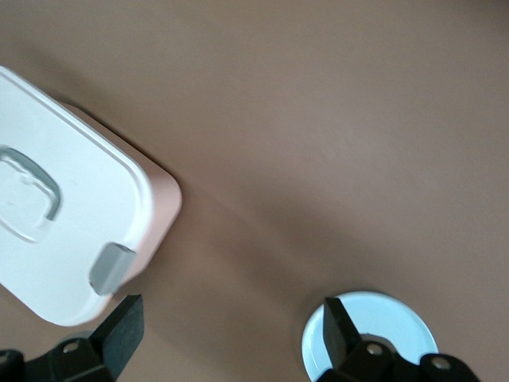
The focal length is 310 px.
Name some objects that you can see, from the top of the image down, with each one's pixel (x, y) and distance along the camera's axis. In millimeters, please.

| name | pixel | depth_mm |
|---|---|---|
| white plastic lunch box | [83, 212] | 362 |
| light blue round lid | [374, 313] | 446 |

